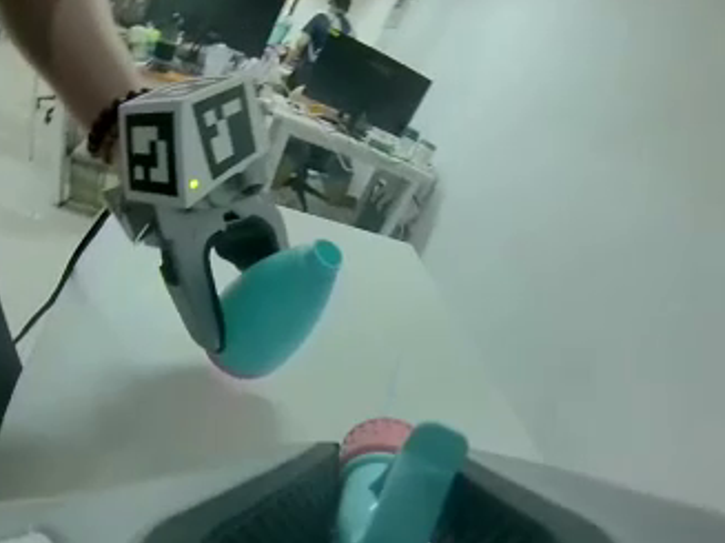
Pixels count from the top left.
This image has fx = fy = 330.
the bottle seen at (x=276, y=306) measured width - 7 cm.
